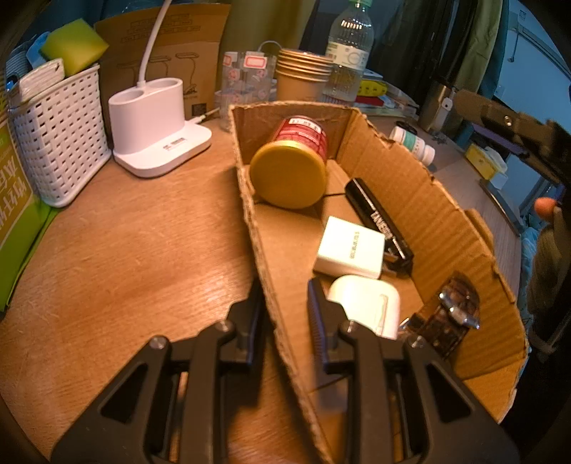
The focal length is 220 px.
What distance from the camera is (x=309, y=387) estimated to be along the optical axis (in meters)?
0.098

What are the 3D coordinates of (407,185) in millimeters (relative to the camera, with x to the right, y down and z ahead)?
(96, -36, 148)

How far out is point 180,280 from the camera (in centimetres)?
12.5

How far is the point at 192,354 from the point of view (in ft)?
0.201

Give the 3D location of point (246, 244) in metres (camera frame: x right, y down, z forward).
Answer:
(-0.026, 0.009, 0.151)

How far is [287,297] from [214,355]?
7.5 cm

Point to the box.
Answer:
(421,200)

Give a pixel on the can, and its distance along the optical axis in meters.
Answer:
(291, 162), 0.143 meters

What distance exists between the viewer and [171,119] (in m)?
0.194

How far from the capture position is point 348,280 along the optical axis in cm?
12.1

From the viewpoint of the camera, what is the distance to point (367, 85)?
0.374 m

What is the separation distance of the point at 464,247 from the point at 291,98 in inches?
9.91

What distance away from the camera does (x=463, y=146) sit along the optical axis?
30.95 inches

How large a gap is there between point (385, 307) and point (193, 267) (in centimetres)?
11.8

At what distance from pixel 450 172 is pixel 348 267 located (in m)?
0.378

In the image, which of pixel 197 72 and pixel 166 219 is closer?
pixel 166 219

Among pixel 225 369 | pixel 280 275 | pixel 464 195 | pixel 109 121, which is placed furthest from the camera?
pixel 464 195

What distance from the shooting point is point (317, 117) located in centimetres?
18.8
